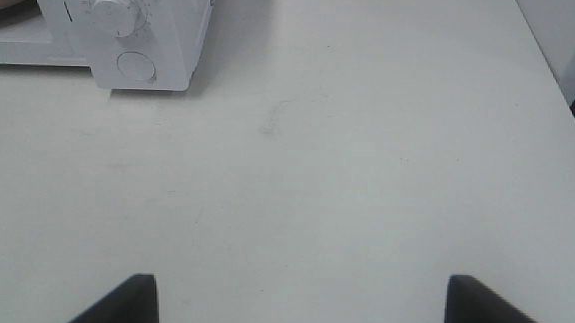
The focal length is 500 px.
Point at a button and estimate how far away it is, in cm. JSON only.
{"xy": [135, 65], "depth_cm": 48.9}
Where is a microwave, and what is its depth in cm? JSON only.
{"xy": [128, 18], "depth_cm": 43.3}
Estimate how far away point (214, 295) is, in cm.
37.9
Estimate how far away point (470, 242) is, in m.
0.41
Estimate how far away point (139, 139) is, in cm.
48.9
